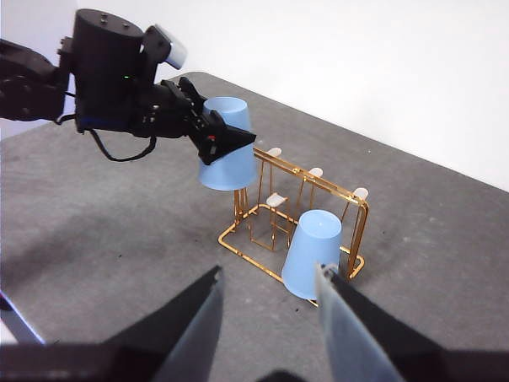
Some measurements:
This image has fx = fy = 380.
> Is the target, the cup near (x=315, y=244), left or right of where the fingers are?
right
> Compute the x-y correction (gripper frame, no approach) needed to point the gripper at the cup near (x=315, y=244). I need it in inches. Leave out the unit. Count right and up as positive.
2.0, -5.9
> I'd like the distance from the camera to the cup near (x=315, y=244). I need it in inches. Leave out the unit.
18.8
